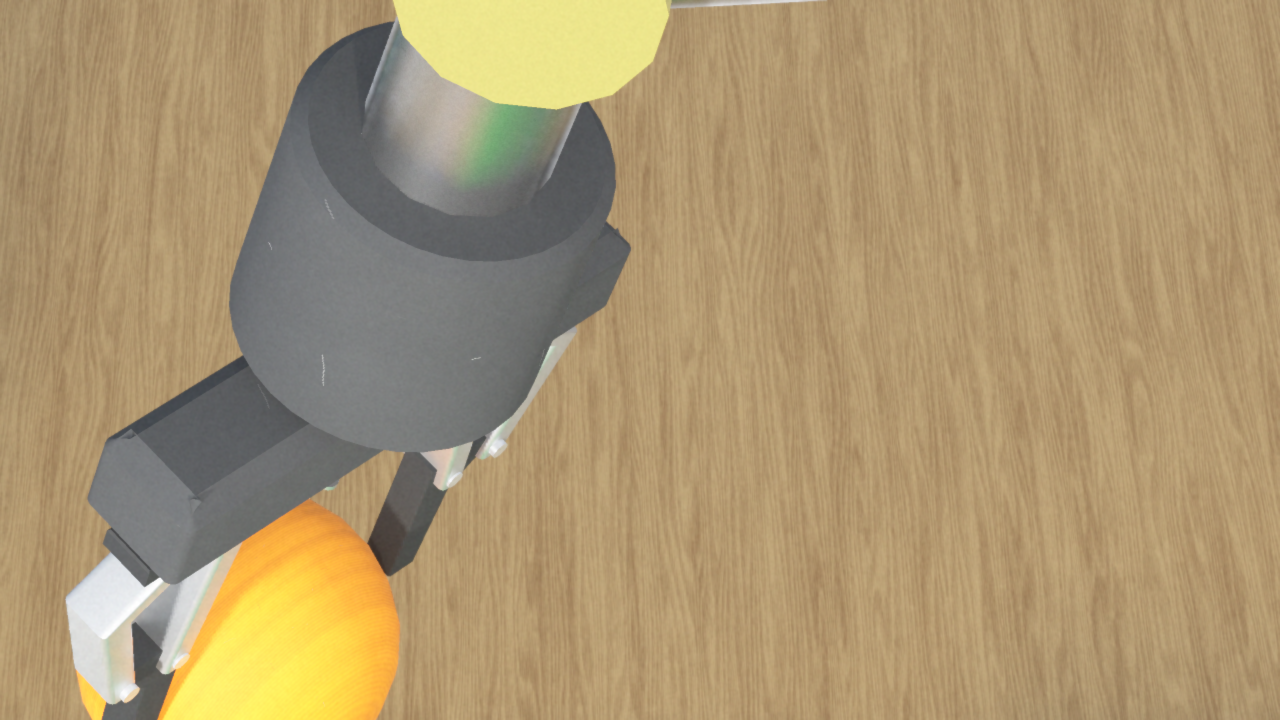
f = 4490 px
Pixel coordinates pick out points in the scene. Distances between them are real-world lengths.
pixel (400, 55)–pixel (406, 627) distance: 5.8 feet
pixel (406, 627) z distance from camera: 8.7 feet
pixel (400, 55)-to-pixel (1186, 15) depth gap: 7.2 feet
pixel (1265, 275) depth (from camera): 9.5 feet
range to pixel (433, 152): 2.9 feet
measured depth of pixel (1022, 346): 9.3 feet
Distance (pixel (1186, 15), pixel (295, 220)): 7.3 feet
